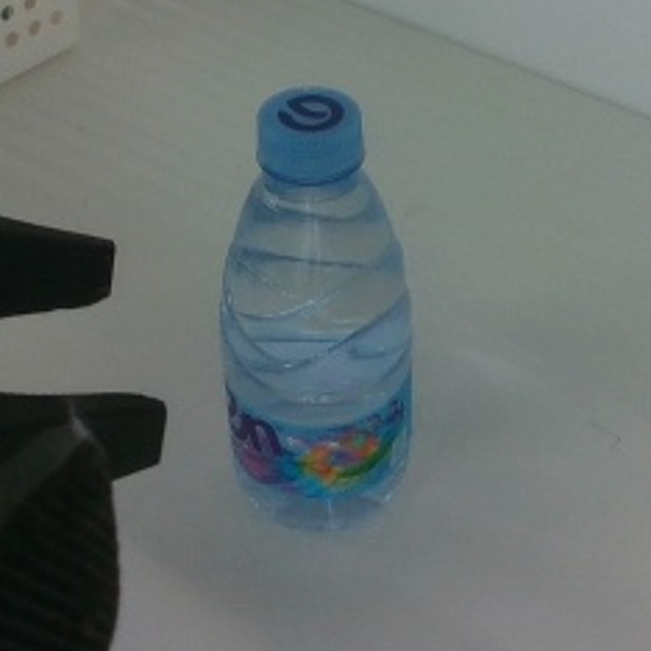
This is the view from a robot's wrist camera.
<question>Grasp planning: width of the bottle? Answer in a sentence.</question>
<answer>The true width of the bottle is 5.9 cm.</answer>
